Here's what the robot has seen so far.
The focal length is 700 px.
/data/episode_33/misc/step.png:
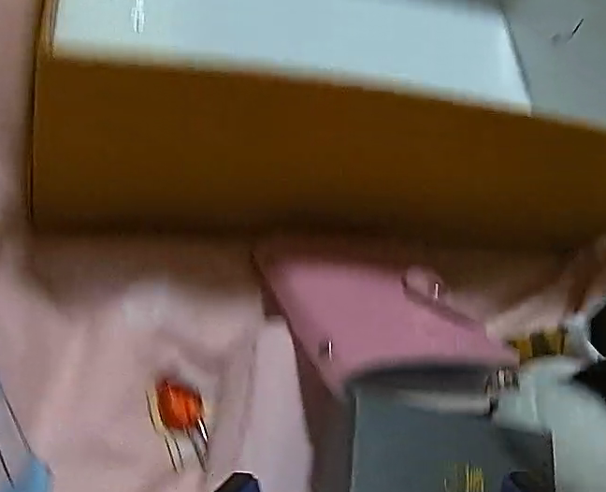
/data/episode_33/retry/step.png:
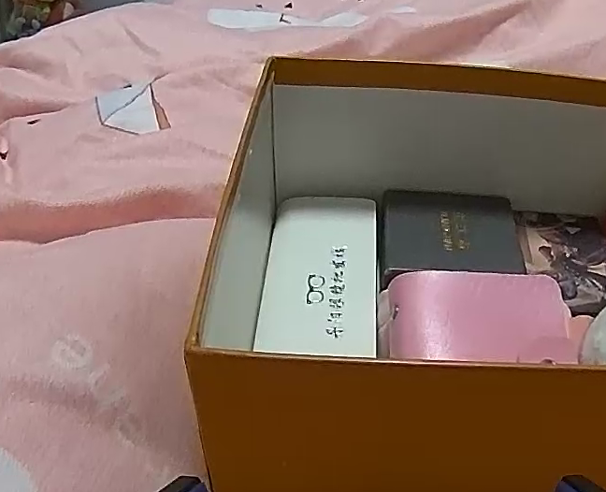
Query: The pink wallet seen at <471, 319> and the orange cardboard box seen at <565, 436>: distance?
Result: Roughly 8.3cm.
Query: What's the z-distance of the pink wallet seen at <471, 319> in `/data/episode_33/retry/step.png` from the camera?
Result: 27.5cm or so.
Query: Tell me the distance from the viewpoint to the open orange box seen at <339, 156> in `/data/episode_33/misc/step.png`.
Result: Around 25.0cm.
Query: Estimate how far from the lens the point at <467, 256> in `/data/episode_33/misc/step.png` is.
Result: Depth: 33.7cm.
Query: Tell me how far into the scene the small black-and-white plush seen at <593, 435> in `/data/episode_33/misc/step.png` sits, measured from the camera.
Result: About 22.1cm.
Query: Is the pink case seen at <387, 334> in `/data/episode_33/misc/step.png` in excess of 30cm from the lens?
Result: no
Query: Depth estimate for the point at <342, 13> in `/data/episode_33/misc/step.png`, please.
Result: It's 38.5cm away.
